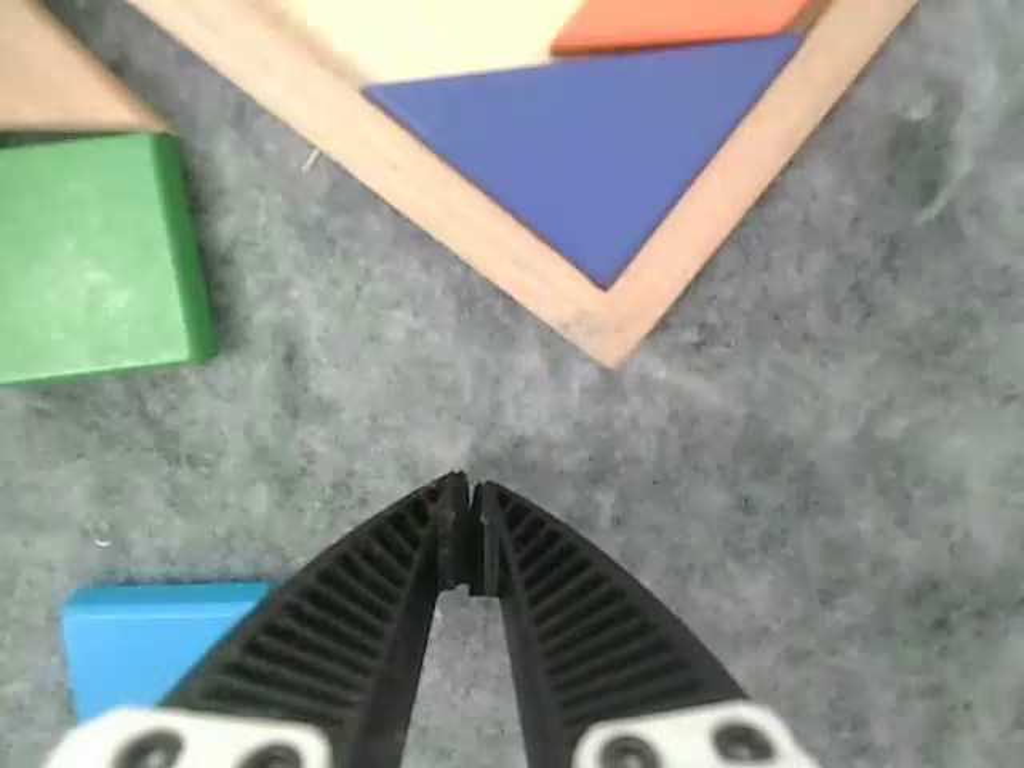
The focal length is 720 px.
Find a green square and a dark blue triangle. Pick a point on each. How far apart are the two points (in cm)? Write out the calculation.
Green square: pixel (98, 266), depth: about 11.6 cm
Dark blue triangle: pixel (623, 143), depth: about 11.7 cm
Offset across the image: about 8.6 cm
Depth offset = 11.7 - 11.6 = 0.1 cm
Straight-line distance = sqrt(offset across the image^2 + depth offset^2) = sqrt(8.6^2 + 0.1^2) = 8.6 cm
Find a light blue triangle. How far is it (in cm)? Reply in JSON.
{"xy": [154, 639], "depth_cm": 12.8}
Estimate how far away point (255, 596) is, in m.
0.130
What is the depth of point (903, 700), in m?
0.146
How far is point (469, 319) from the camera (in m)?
0.128
